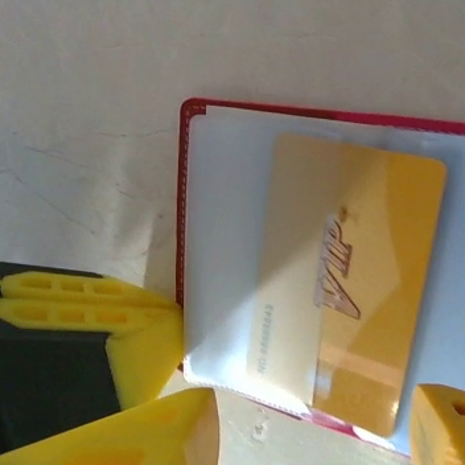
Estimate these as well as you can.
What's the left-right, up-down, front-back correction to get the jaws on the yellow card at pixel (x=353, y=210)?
13 mm right / 7 mm up / 71 mm forward
